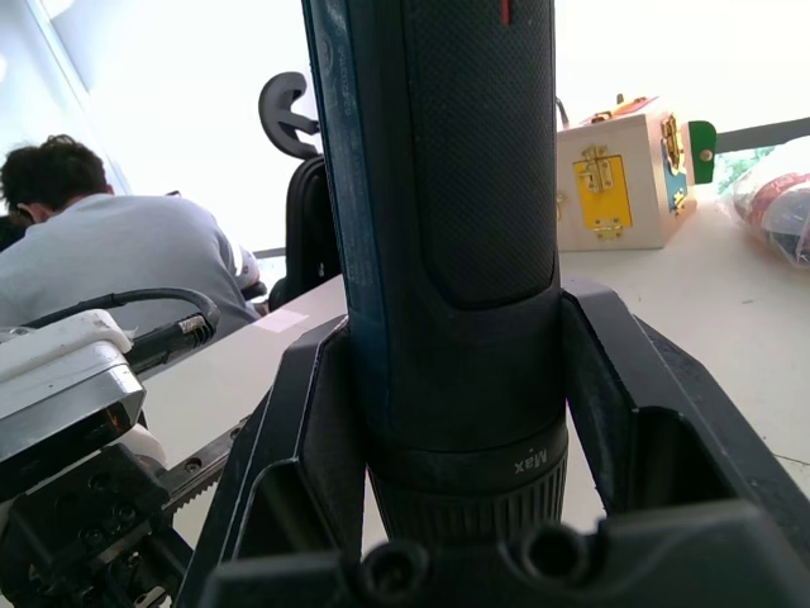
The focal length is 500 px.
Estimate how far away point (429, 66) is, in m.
0.06
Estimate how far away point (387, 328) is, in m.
0.07
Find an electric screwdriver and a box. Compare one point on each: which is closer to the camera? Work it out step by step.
Electric screwdriver: pixel (434, 89), depth ≈ 6.2 cm
Box: pixel (625, 184), depth ≈ 50.4 cm
Compare the depths: 6.2 < 50.4
Answer: electric screwdriver
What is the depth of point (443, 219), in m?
0.07
